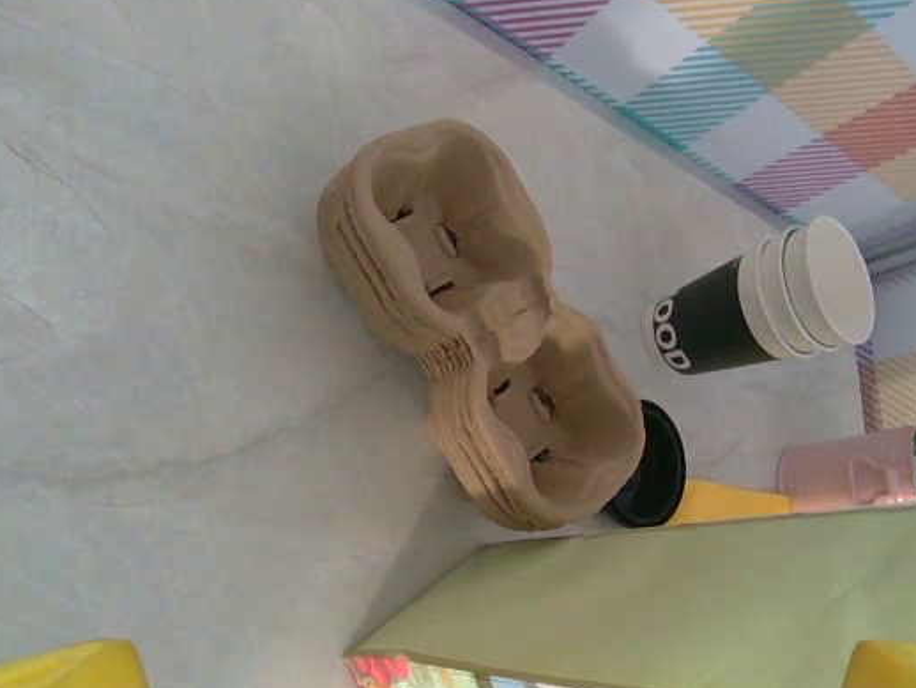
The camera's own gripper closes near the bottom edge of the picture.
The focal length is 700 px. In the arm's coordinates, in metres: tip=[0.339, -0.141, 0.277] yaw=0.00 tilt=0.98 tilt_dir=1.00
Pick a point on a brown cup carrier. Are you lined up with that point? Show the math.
Brown cup carrier: pixel (430, 223)
Spot straight below the gripper: (99, 655)
Error right in the picture ≈ 0.121 m
Error up in the picture ≈ 0.226 m
Picture right, in the arm's axes = (cos(yaw), sin(yaw)) = (cos(0.00), sin(0.00)) = (1.000, 0.000)
Picture up, in the arm's axes = (-sin(yaw), cos(yaw)) = (0.000, 1.000)
Move = error right × picture right + error up × picture up = 0.121 × (1.000, 0.000) + 0.226 × (0.000, 1.000) = (0.121, 0.226) m
Target = tip + move = (0.339, -0.141) + (0.121, 0.226) = (0.460, 0.085) m
Distance to move = √(0.121² + 0.226²) = 0.256 m
Lined up (within 0.02 m)? 0.256 ≥ 0.02, so no
